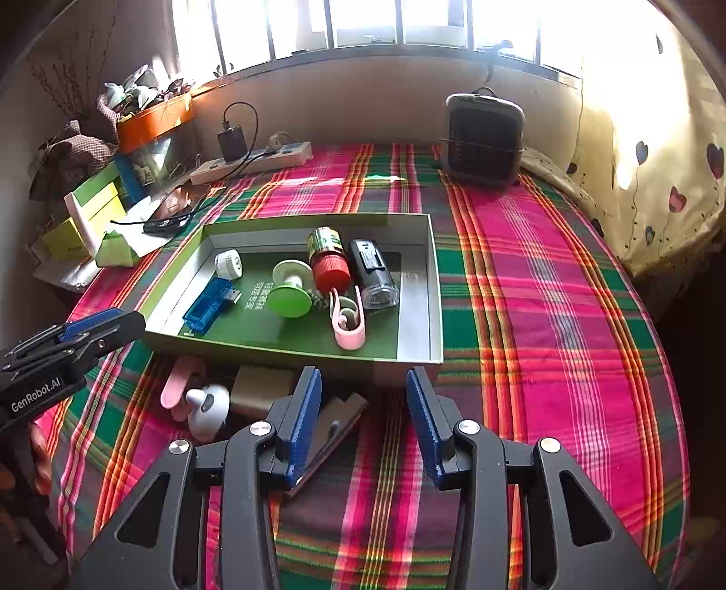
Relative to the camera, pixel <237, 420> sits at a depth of sixteen centimetres.
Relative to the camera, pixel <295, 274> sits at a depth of twenty-one centimetres.
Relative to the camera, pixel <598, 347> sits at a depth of seventeen centimetres.
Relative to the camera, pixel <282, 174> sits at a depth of forty-one centimetres.
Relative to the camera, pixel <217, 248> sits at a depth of twenty-nine centimetres.
